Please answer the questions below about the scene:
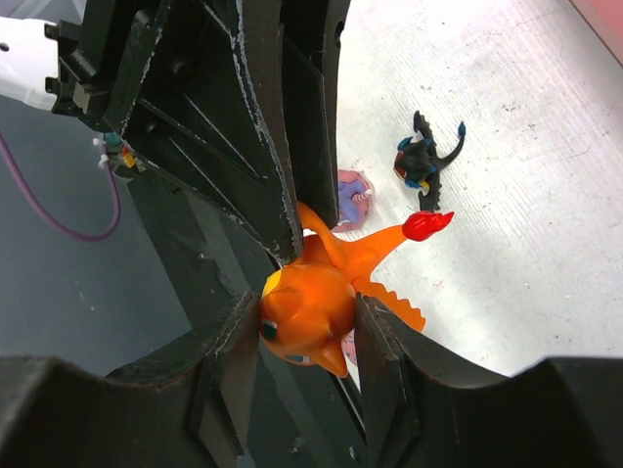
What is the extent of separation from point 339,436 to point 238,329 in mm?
366

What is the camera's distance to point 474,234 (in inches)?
14.38

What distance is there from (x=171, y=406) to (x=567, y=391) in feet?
0.187

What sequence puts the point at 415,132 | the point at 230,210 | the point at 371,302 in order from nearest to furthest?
the point at 371,302
the point at 230,210
the point at 415,132

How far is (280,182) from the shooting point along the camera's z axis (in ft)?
0.433

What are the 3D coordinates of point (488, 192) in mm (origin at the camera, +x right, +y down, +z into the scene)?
(167, -39, 361)

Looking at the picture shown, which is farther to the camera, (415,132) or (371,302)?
(415,132)

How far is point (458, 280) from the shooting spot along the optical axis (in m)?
0.371

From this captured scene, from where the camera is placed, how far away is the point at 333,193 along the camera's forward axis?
161 millimetres

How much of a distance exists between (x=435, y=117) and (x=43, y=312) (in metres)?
0.591

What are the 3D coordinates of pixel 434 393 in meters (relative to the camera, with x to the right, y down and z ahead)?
(0.021, 0.027, 0.064)

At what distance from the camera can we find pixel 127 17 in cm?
11.2

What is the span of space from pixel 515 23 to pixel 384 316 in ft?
1.201

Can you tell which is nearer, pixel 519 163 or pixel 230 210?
pixel 230 210

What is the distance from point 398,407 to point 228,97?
0.333 feet

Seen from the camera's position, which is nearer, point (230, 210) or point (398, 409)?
point (398, 409)

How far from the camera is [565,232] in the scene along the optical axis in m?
0.341

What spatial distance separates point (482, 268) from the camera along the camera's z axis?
1.192 feet

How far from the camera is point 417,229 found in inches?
6.47

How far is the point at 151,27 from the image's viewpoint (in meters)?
0.105

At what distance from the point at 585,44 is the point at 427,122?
0.484ft

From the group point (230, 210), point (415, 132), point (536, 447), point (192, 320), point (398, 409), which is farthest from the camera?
point (192, 320)

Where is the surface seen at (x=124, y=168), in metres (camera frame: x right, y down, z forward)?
(-0.242, -0.084, 0.495)
